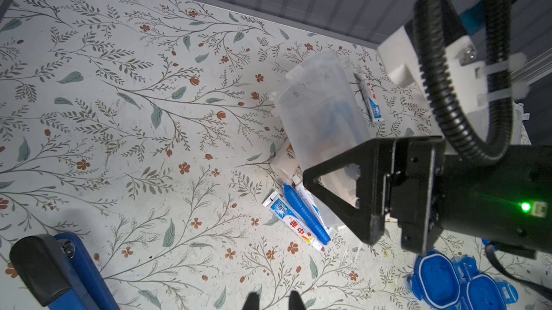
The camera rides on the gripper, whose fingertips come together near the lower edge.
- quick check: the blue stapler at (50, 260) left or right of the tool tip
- Left
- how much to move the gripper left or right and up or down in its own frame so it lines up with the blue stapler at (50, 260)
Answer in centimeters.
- 21.4 centimeters to the left, 7.3 centimeters down
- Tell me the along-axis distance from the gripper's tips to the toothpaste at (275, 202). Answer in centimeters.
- 22.0 centimeters
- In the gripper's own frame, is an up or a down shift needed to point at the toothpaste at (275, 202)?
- Down
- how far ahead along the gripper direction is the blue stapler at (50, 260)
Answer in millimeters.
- 92 millimeters
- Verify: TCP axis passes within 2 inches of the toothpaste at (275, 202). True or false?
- False
